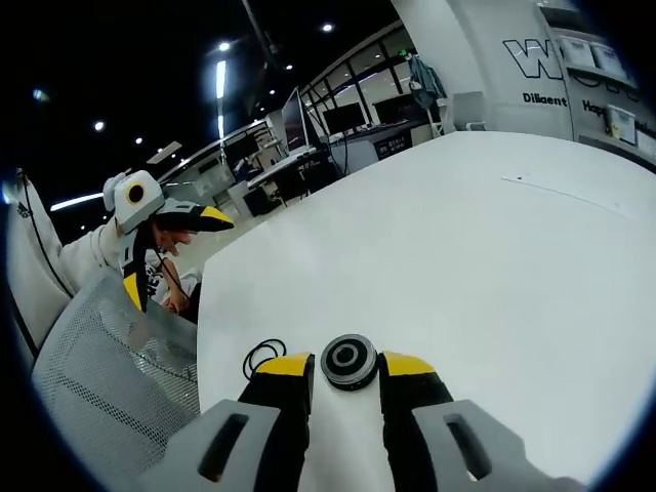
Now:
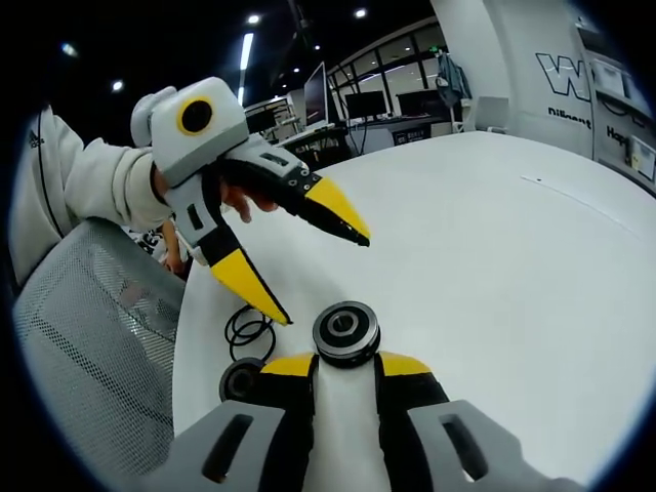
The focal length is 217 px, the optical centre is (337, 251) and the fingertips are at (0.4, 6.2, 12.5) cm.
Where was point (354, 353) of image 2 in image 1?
[357, 379]
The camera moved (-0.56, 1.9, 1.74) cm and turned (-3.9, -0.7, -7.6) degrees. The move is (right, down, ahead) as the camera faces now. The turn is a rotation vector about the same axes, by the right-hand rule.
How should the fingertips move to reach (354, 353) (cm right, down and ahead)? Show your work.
Match in image 1: (357, 379)
Lens distortion: significant, but it mostly cancels in the depth
Corrected for the turn = (357, 379) rotated by (3.9, 0.7, 7.6) degrees = (343, 362)
Shift in x = 343 - 354 = -11 px
Pixels from centre = 343 - 337 = 6 px
Depth = (focal length × move right - pixels from centre × move ahead) / shift = (217 × (-0.56) - 6 × 1.74) / (-11) = (-121.52 - 10.44) / (-11) = -131.96 / (-11) = 12.0 cm
Right of the camera ≈ 1.0 cm
Down from the camera ≈ 6.1 cm
Offset = (right, down, depth) - fingertips = (1.0, 6.1, 12.0) - (0.4, 6.2, 12.5) = (0.6, -0.1, -0.5) cm
Is that point where the fingertips would close? yes
